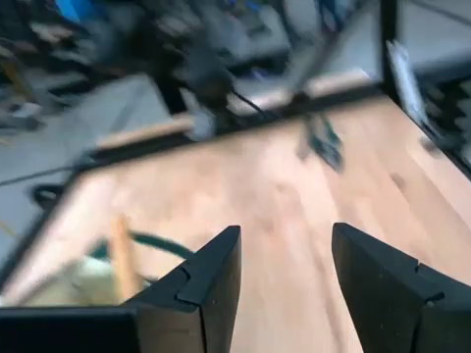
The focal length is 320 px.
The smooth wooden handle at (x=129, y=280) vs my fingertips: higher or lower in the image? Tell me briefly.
In the image, the smooth wooden handle at (x=129, y=280) appears lower than the fingertips.
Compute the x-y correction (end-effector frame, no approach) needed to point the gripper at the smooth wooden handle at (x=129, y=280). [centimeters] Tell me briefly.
Shift 11.1 cm to the left and 10.7 cm down.
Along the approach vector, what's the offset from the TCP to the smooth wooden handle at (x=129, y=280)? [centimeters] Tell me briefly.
Something like 11.3 cm.
